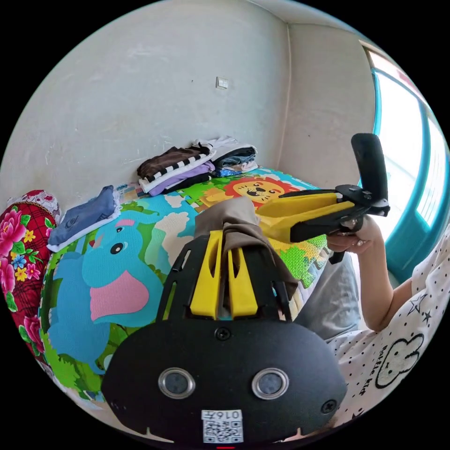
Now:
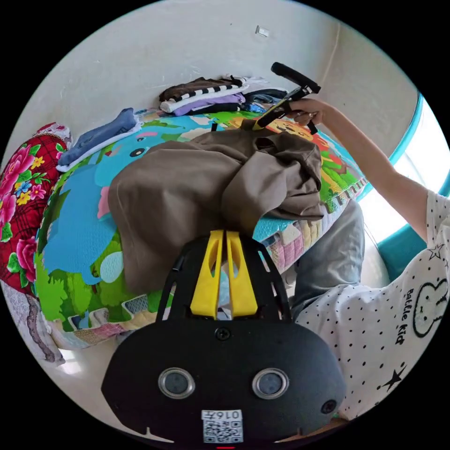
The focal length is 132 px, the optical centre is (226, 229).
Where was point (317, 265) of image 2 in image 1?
[311, 321]
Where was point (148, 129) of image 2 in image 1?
[126, 214]
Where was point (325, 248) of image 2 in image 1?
[316, 302]
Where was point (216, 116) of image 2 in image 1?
[189, 193]
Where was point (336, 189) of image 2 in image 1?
[313, 252]
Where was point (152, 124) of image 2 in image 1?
[130, 208]
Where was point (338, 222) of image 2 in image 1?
[324, 276]
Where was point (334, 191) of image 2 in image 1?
[310, 257]
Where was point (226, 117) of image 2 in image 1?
[198, 192]
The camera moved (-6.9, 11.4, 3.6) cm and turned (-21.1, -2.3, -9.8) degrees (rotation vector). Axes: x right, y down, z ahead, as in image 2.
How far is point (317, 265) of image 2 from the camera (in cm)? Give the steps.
Same point in image 1: (311, 321)
Lens distortion: too large to triangulate
Estimated depth ≈ 46.0 cm
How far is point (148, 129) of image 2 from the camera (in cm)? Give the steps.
Same point in image 1: (126, 214)
Lens distortion: too large to triangulate
Estimated depth ≈ 41.8 cm
